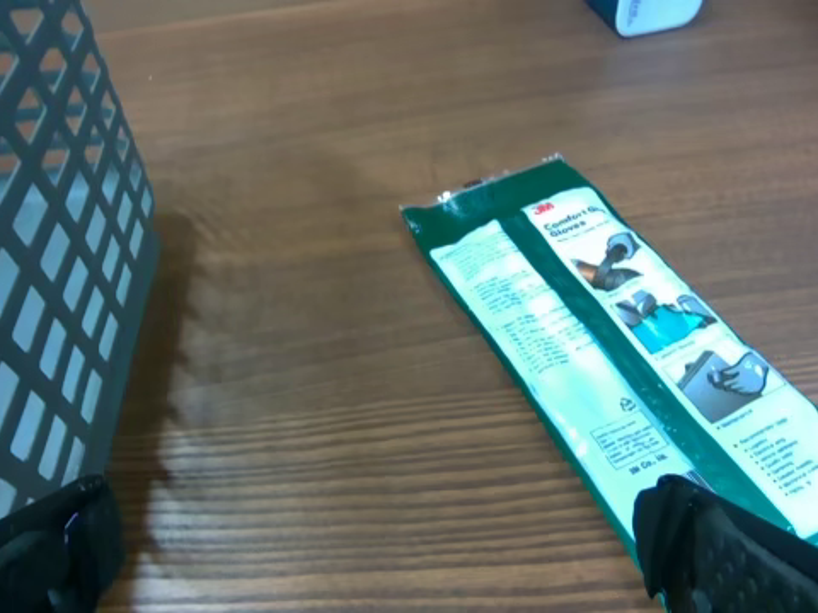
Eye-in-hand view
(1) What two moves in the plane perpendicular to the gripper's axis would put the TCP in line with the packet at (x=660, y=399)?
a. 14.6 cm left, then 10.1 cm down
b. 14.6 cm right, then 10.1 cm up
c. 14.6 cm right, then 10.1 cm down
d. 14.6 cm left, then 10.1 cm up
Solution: c
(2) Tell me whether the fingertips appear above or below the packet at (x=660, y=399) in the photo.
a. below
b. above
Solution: a
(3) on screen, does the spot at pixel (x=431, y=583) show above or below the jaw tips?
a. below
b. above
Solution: a
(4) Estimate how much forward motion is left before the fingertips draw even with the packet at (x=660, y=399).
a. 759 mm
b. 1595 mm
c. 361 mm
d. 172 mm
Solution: d
